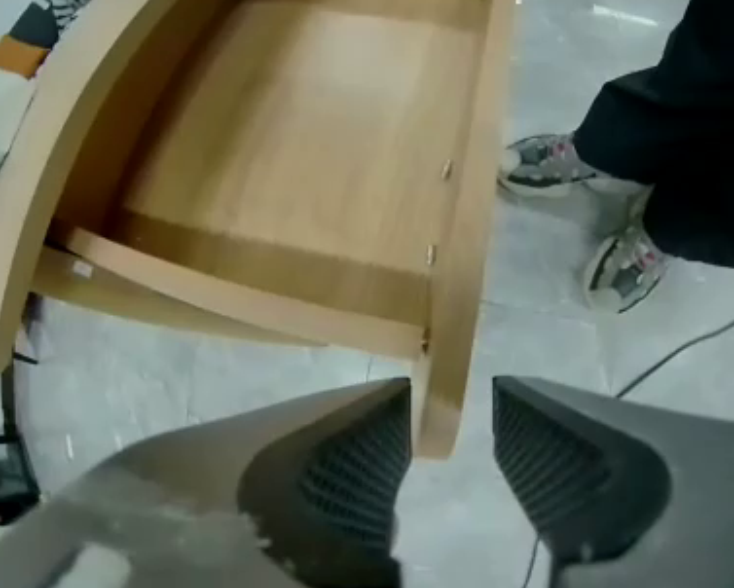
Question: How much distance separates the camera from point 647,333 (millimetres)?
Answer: about 348 millimetres

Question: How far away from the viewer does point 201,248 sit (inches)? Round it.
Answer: about 8 inches

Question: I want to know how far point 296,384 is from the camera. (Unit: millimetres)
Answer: about 561 millimetres

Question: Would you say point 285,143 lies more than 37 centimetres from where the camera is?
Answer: no

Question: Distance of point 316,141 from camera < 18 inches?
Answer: yes

